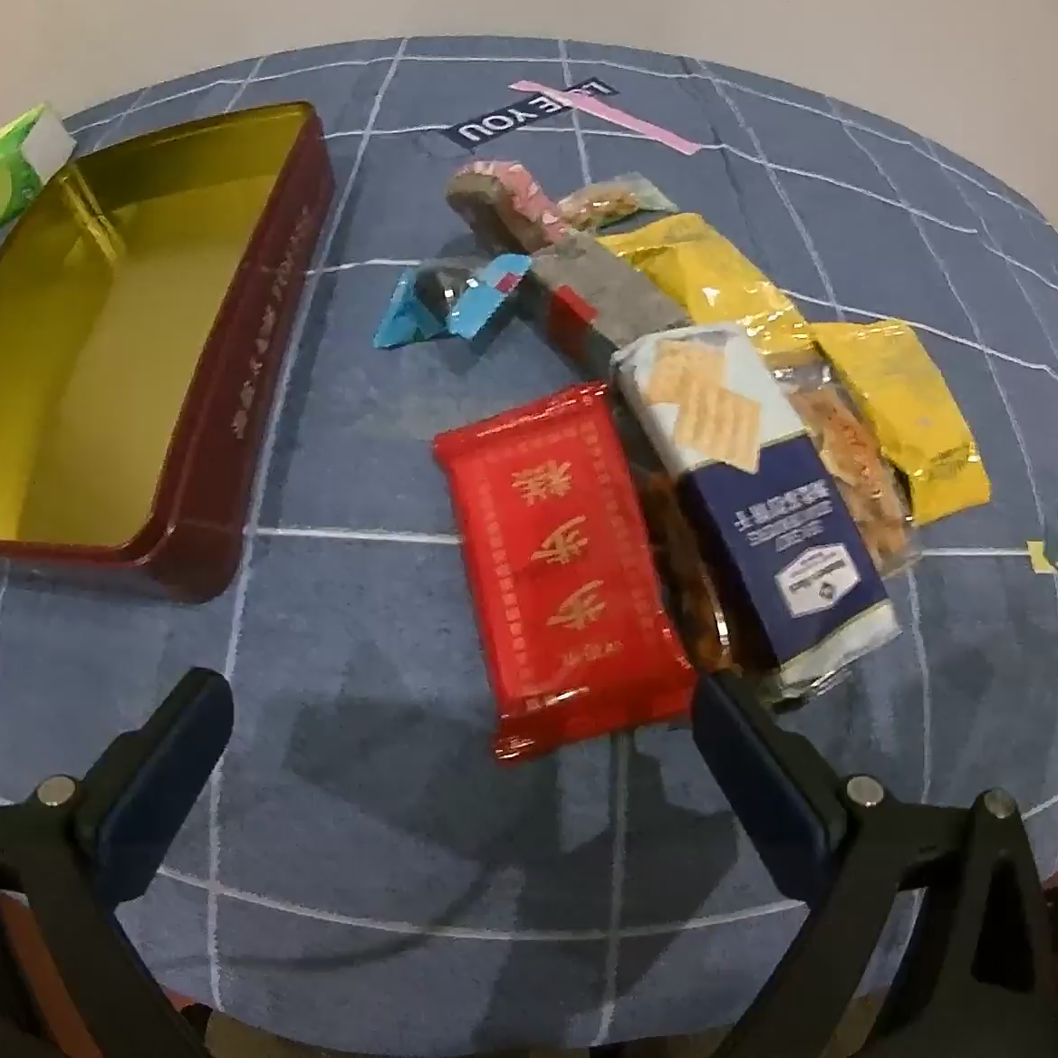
Say the depth of the blue grid-patterned cloth. Roughly is fine. Tell me briefly. Depth: 133 mm.
Say the depth of the red packet. Roughly is fine. Tell me briefly. Depth: 141 mm.
Does a 100 mm opening suffice to grasp the red packet across its width? True or false? True
